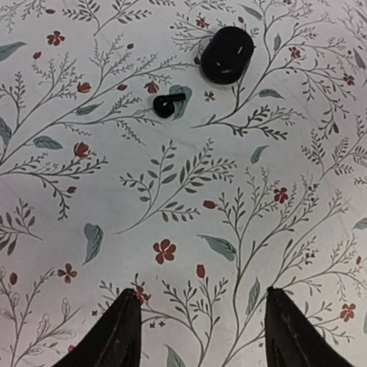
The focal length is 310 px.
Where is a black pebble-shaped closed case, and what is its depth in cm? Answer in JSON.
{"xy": [225, 54], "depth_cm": 25.7}
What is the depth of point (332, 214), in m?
0.25
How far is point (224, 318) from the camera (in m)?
0.20
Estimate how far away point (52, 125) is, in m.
0.21
